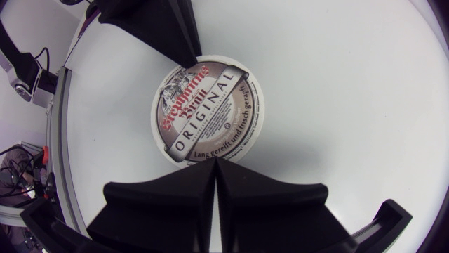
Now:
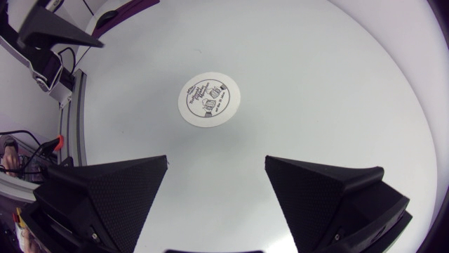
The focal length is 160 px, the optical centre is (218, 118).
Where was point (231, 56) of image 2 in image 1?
[233, 7]
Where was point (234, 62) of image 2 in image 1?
[238, 15]
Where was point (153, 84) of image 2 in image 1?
[124, 68]
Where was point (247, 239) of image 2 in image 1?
out of view
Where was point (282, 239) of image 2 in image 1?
out of view
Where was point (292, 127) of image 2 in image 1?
[350, 128]
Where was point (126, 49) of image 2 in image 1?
[105, 31]
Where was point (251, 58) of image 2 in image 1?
[265, 7]
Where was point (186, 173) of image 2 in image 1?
hidden
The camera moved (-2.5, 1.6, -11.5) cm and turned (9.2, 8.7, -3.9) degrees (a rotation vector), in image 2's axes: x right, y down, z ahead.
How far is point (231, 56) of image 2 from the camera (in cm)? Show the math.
Same point in image 1: (233, 7)
Lens distortion: too large to triangulate
Depth ≈ 28.4 cm
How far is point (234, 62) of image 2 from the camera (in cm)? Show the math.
Same point in image 1: (238, 15)
Lens distortion: too large to triangulate
Depth ≈ 27.7 cm
